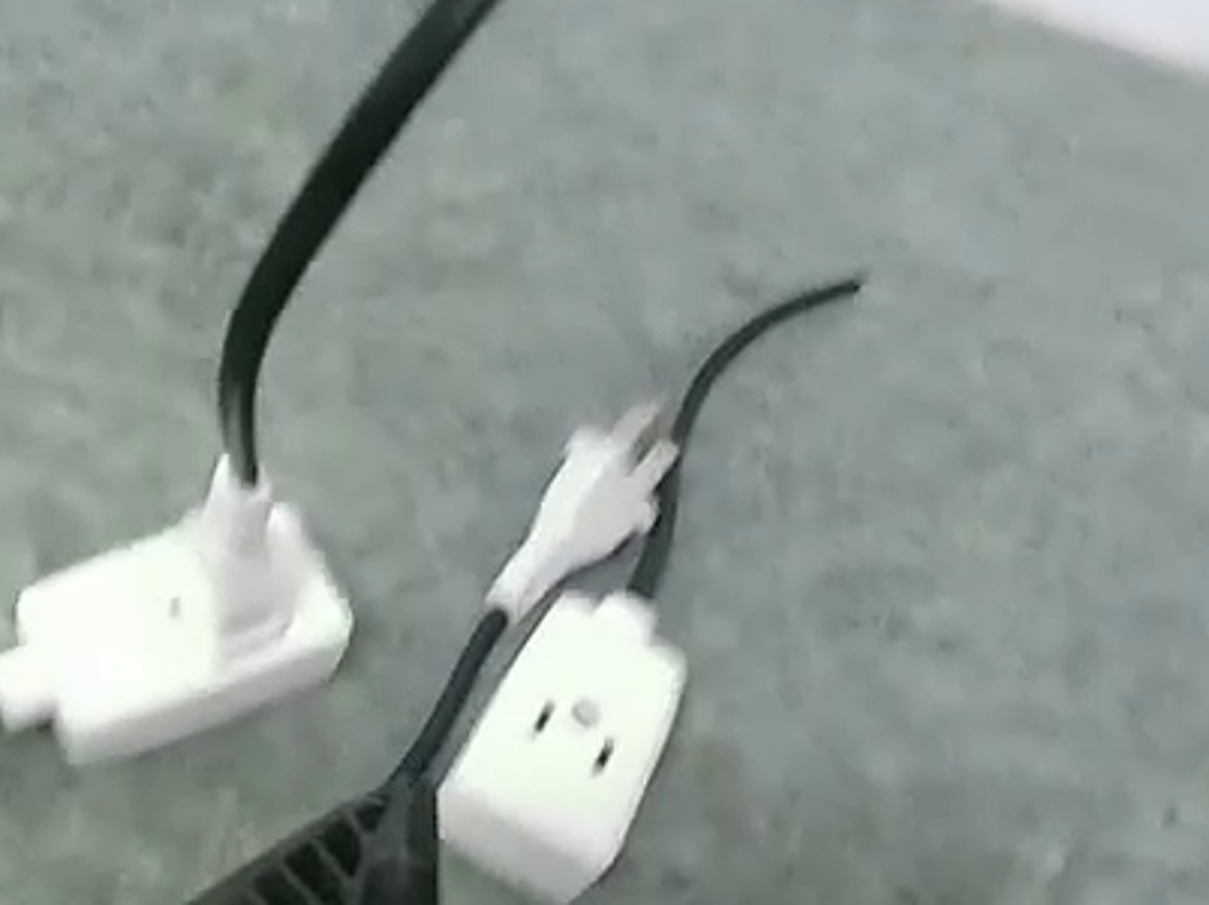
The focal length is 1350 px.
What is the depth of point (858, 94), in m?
0.41
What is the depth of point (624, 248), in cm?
33.8
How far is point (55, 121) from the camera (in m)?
0.30
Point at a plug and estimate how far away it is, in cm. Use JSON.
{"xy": [539, 798], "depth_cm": 22.5}
